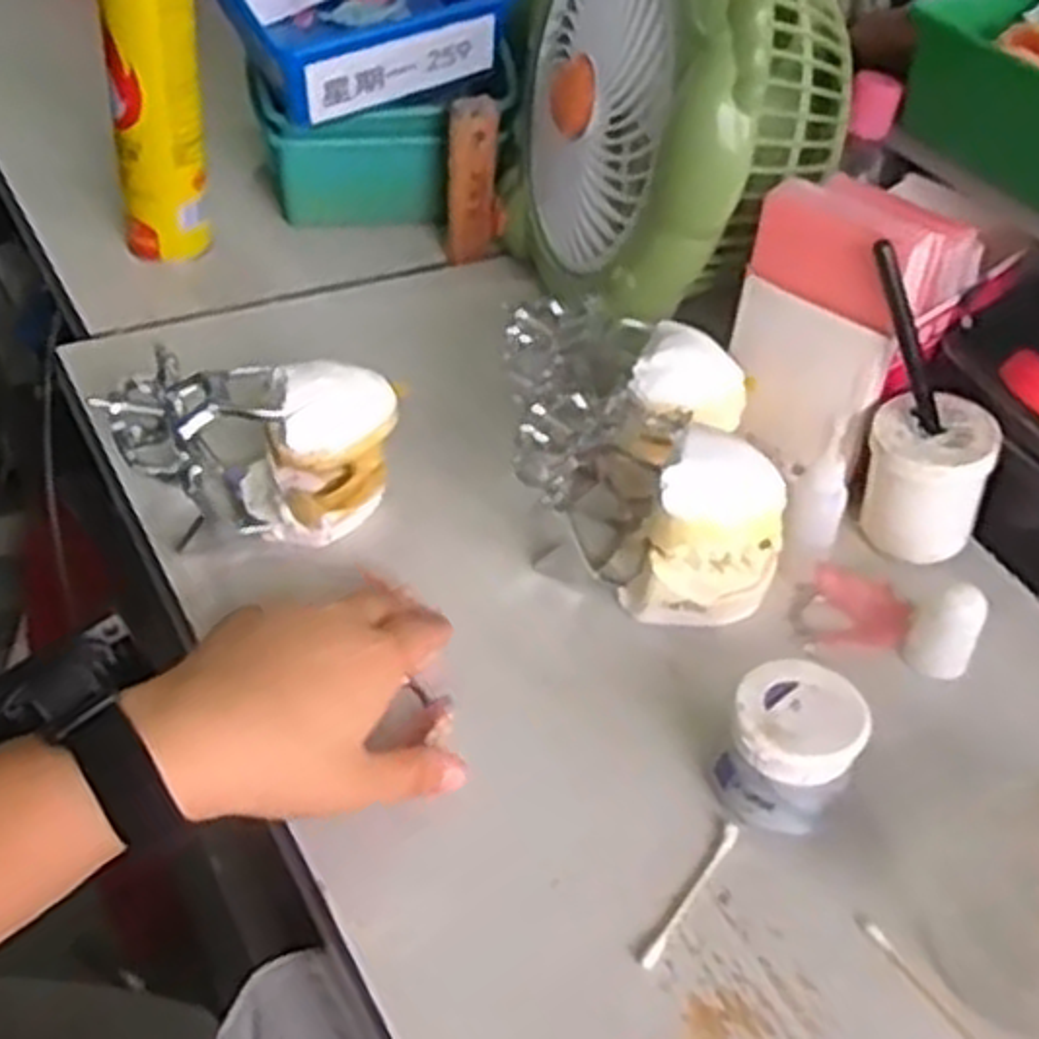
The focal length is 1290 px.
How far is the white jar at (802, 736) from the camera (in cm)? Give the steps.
Edges: (817, 663), (769, 831)
Actual span ~ 6.9 cm
Span in the image = sqrt((817 - 769)**2 + (831 - 663)**2) = 175 px
Depth = focal length * actual span / span in the image = 1290 * 6.9 / 175 = 50.9 cm
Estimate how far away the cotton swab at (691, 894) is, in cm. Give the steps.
Edges: (737, 822), (642, 969)
Actual span ~ 6.6 cm
Span in the image = sqrt((737 - 642)**2 + (969 - 822)**2) = 175 px
Depth = focal length * actual span / span in the image = 1290 * 6.6 / 175 = 48.7 cm
